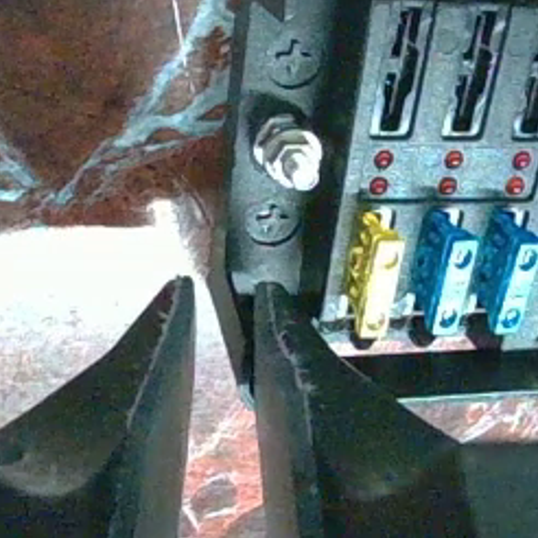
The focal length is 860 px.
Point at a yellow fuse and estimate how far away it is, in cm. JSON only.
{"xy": [377, 254], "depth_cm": 13.8}
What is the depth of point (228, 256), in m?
0.150
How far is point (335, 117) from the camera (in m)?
0.137
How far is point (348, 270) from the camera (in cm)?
14.4
